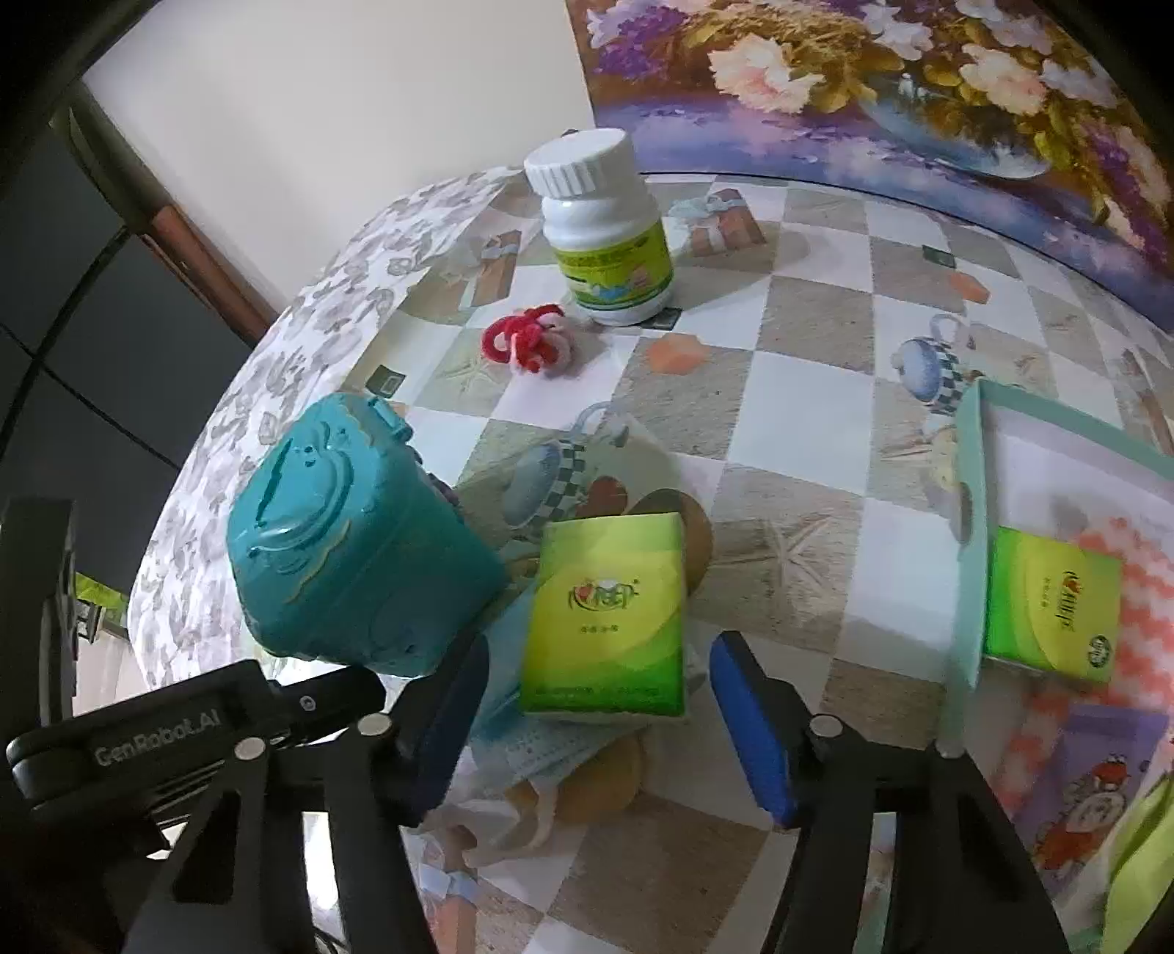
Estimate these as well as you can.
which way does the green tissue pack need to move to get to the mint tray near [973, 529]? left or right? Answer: right
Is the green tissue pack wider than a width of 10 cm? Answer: no
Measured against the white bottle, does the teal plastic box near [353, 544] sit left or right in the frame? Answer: left
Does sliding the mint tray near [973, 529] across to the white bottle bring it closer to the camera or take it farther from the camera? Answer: farther
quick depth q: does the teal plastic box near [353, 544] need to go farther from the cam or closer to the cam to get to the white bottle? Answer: farther
